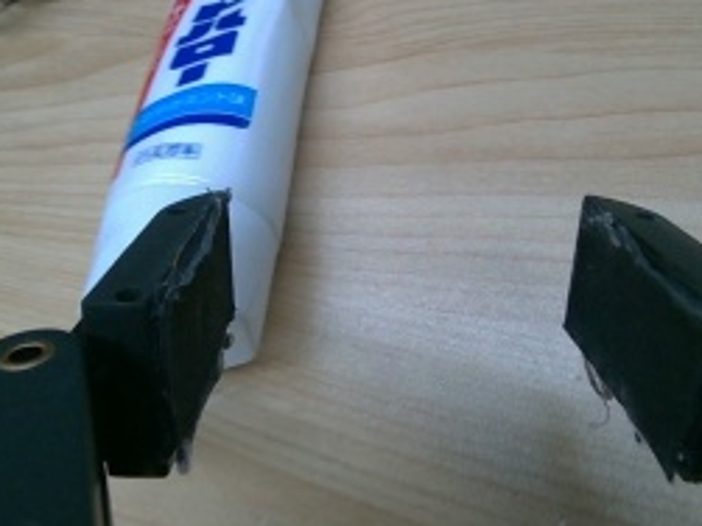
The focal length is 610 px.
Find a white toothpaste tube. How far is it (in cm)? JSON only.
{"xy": [213, 130], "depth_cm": 13.3}
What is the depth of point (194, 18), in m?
0.172
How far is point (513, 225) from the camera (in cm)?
14.9
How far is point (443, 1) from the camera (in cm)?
20.0
